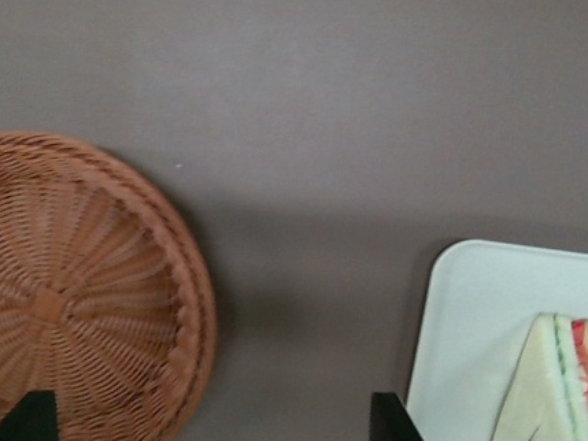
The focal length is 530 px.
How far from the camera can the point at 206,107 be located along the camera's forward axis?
433mm

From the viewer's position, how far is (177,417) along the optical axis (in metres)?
0.42

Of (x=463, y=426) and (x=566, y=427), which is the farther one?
(x=463, y=426)

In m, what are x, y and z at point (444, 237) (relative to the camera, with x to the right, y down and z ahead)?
(0.125, 0.014, 0.454)

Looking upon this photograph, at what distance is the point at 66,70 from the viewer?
0.43 m

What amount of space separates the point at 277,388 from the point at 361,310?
0.10 m

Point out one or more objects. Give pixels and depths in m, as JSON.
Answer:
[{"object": "empty basket", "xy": [36, 304], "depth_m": 0.442}, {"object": "tray", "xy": [473, 319], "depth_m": 0.463}, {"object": "sandwich", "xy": [561, 407], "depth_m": 0.411}]

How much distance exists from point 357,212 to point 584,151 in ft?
0.62

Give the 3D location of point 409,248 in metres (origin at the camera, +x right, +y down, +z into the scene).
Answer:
(0.096, 0.024, 0.455)

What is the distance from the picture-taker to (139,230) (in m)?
0.43

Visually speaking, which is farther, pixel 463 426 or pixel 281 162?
pixel 463 426

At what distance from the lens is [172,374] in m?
0.44

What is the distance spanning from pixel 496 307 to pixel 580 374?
7.8 cm

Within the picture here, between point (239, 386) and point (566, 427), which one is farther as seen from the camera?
point (239, 386)

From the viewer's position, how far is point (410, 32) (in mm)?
428

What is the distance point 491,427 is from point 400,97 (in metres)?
0.30

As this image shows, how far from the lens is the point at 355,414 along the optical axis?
0.48 metres

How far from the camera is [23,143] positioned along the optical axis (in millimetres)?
378
